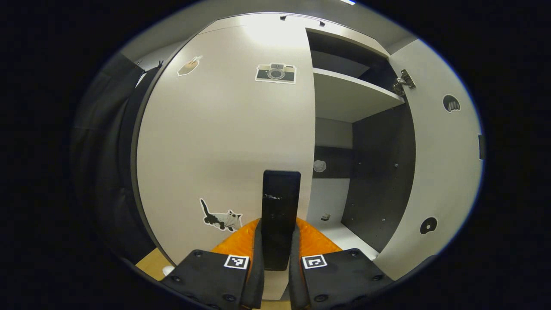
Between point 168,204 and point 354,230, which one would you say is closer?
point 168,204

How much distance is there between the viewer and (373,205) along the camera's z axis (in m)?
0.302

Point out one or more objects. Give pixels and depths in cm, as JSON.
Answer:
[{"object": "black vertical handle", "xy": [280, 202], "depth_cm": 10.8}, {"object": "white shelf", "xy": [348, 94], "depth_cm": 25.7}]

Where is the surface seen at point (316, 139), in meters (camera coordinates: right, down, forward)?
(0.141, -0.067, 0.453)

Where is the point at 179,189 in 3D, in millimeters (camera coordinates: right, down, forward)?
(-123, 48, 141)

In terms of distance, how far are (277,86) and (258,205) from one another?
161 millimetres

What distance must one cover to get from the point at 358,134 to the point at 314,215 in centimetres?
36.7

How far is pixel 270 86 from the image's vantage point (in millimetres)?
148

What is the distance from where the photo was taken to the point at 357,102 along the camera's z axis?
0.280 meters

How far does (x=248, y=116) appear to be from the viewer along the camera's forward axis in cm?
14.6

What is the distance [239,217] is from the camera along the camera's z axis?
0.143m

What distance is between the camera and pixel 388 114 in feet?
0.835

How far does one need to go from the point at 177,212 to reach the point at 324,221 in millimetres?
498

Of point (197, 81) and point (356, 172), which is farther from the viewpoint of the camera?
point (356, 172)

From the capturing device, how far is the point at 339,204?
451 millimetres

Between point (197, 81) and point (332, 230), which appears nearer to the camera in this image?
point (197, 81)

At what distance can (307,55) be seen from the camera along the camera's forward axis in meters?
0.154

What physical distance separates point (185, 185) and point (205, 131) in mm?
79
